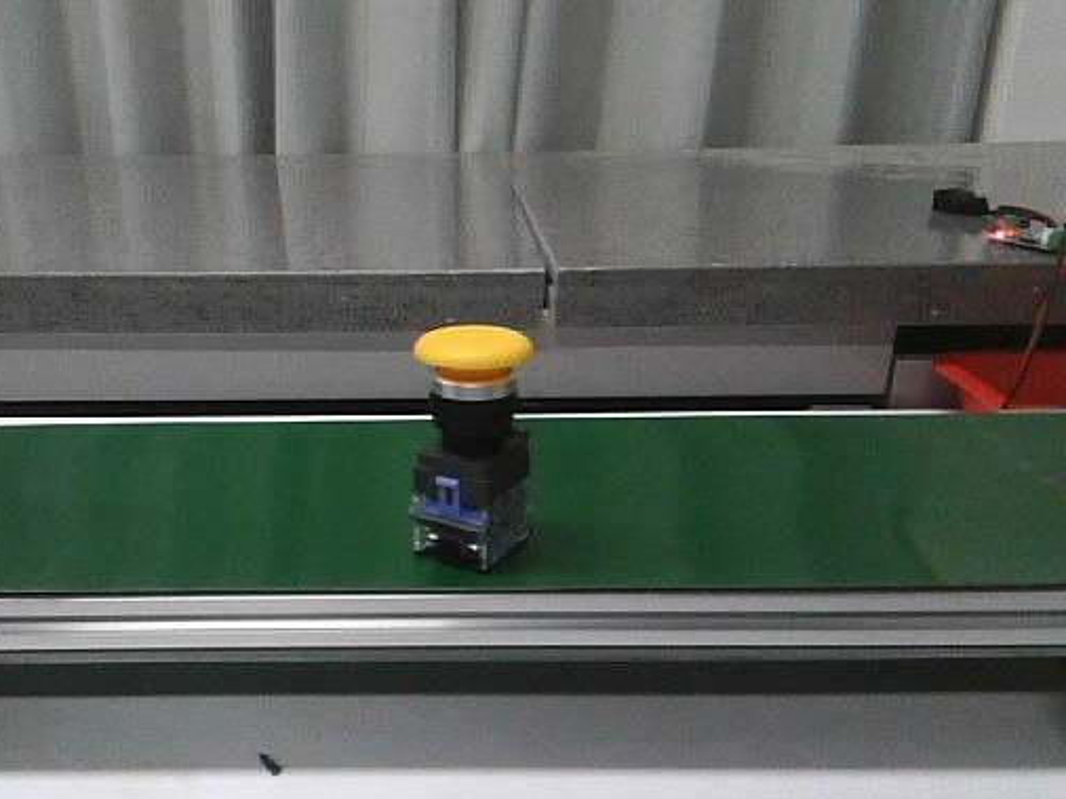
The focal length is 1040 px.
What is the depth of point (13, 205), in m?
1.299
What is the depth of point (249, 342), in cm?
68.2
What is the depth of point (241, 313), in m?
0.653
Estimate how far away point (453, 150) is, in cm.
120.8
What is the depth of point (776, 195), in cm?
128.6
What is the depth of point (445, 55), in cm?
118.6
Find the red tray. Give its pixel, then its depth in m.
(982, 374), 0.661 m
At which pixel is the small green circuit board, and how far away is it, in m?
(1010, 220), 0.661 m
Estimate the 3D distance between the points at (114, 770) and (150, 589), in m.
0.071
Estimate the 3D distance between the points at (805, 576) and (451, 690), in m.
0.137
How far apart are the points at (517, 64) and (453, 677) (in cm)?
96.7
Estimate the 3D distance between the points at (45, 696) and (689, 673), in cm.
25.2
